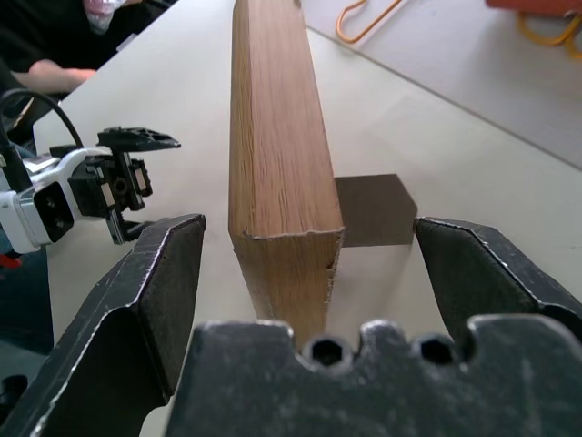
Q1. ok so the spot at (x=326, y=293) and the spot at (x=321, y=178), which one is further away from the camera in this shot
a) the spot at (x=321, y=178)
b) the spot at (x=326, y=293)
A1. b)

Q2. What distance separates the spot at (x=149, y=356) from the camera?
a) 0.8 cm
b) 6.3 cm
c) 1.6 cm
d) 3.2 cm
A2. b)

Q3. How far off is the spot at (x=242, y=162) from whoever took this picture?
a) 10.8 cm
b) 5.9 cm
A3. a)

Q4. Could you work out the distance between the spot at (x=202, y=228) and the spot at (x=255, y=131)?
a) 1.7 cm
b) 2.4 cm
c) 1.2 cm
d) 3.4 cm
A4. d)

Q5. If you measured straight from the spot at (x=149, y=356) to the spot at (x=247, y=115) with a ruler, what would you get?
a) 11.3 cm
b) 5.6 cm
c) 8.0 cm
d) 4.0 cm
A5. c)

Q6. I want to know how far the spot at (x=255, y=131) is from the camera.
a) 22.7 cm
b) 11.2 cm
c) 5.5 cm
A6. b)

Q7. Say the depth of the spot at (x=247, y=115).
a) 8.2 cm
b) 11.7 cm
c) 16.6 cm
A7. b)

